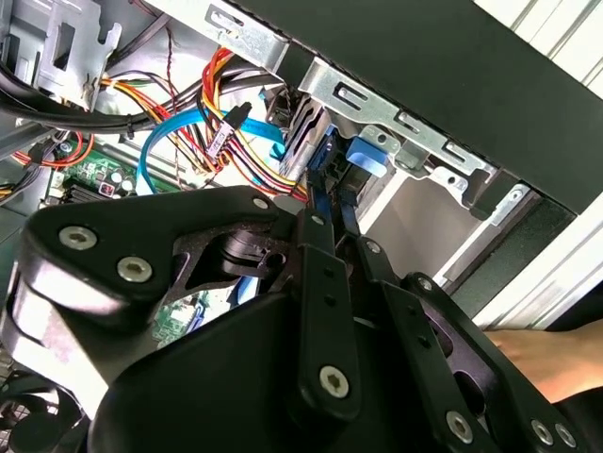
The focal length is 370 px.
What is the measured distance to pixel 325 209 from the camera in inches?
5.14

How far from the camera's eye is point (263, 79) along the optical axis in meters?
0.22

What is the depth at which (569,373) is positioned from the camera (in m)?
0.40

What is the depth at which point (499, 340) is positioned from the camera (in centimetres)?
41.0

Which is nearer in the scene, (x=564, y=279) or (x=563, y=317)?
(x=564, y=279)

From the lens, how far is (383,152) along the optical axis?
153mm

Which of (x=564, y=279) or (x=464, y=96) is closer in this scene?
(x=464, y=96)

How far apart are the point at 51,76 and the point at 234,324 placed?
23.6 centimetres

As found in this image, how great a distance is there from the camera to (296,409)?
6.2cm

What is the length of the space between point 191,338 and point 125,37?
0.892ft

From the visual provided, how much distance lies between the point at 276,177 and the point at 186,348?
0.347 ft

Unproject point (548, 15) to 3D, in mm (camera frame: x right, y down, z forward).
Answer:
(186, -156, 275)

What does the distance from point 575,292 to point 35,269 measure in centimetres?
48.8

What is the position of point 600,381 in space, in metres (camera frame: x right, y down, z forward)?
(0.327, 0.171, 0.402)

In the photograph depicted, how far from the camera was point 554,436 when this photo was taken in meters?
0.08

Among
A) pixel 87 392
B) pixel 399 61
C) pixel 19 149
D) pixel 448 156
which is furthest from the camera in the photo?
pixel 19 149

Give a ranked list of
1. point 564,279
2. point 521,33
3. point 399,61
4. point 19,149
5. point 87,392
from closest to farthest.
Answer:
point 87,392
point 399,61
point 19,149
point 521,33
point 564,279

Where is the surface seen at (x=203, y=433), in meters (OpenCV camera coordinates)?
(-0.014, 0.031, 0.055)

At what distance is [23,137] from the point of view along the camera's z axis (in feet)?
0.78

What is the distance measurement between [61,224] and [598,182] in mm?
178

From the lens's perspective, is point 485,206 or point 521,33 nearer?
point 485,206

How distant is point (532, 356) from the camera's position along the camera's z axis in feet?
1.31
